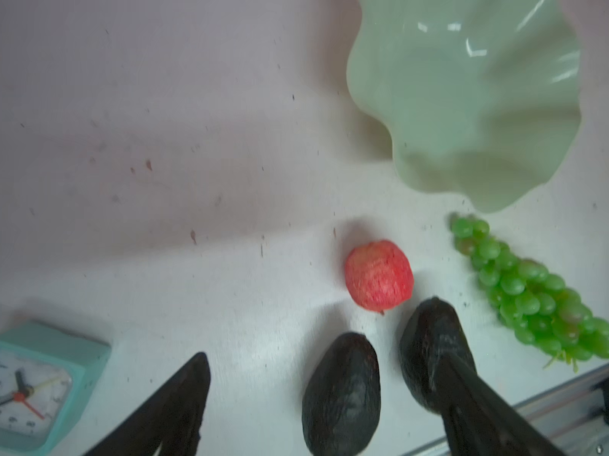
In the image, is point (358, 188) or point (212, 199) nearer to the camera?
point (212, 199)

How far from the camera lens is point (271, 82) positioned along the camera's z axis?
0.23m

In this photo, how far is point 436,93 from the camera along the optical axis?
0.25m

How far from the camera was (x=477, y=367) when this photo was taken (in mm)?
267

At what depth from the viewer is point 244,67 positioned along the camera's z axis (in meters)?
0.23

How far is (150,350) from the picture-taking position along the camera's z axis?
0.21 metres

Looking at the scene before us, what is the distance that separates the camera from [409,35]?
0.24 metres

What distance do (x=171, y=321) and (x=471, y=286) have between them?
29.2cm

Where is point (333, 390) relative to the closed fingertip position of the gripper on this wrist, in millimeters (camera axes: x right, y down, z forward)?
(17, 64, 96)

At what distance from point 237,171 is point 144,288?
11.5 centimetres

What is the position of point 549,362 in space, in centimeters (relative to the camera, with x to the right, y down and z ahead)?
(28.6, 14.7, 28.2)

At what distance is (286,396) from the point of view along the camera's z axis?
0.761 ft

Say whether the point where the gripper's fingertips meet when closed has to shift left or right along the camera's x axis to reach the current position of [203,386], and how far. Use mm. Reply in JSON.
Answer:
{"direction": "left", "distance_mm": 42}

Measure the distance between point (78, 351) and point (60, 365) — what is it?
0.01 metres

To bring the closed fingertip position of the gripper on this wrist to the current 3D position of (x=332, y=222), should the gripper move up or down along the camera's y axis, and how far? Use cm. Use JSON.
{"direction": "up", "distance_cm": 5.4}

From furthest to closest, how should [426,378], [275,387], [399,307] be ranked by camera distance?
[399,307]
[275,387]
[426,378]

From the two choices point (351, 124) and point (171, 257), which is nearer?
point (171, 257)

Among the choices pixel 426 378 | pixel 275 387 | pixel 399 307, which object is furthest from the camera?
pixel 399 307

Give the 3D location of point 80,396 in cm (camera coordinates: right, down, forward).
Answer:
(-15.3, 10.8, 18.7)

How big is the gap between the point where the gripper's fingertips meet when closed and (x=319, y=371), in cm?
13.0

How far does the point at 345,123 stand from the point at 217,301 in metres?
0.19

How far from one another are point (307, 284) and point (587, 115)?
402mm

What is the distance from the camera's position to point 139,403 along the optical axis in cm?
21.3

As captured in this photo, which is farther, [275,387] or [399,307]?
[399,307]

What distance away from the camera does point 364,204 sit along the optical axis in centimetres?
24.5

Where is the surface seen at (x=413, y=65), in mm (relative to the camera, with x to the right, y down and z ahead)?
(111, -153, 249)

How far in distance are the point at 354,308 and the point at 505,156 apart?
204mm
